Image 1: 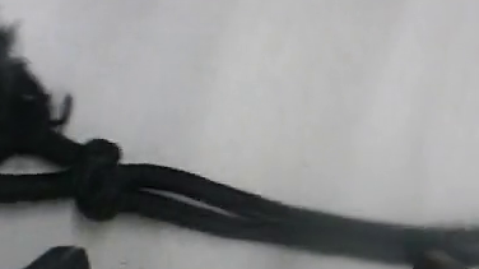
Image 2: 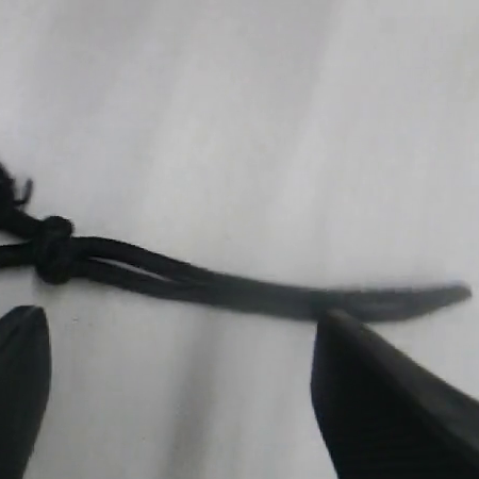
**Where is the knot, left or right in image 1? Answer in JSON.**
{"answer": "left"}

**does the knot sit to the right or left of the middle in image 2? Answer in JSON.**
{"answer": "left"}

